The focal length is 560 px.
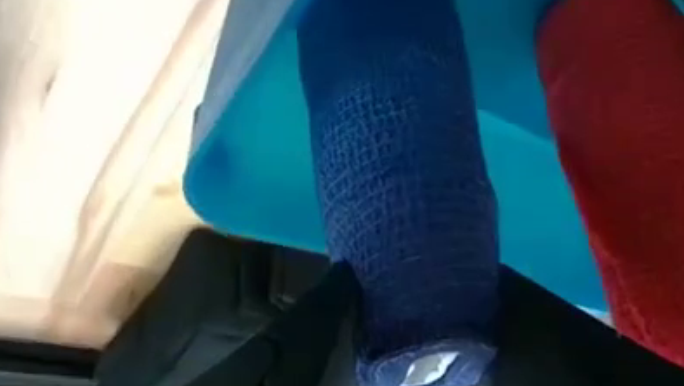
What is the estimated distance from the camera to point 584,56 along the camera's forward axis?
144mm

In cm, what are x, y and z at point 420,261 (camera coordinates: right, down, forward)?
(1.3, 1.1, 9.2)

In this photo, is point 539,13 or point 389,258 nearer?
point 389,258

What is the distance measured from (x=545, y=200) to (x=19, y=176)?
190 millimetres

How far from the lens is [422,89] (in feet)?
0.350

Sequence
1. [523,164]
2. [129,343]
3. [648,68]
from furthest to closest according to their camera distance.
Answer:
1. [129,343]
2. [523,164]
3. [648,68]

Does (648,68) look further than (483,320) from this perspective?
Yes

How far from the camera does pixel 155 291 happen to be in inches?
10.73

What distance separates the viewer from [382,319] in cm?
9.1

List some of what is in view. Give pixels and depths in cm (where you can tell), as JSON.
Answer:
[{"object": "red roll", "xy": [679, 204], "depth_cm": 11.3}, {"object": "teal-blue tray", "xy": [280, 134]}, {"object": "blue roll", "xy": [401, 171], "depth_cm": 9.8}]

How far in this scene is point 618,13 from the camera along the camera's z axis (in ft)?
0.464

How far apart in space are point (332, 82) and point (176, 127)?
0.324 ft

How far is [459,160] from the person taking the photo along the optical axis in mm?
101

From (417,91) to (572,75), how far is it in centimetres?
6.2

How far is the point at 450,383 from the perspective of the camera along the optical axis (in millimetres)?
95

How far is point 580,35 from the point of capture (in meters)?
0.147

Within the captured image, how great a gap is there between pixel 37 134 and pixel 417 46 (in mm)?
142

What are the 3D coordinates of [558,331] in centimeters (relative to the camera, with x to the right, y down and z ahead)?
(2.9, 1.8, 7.4)
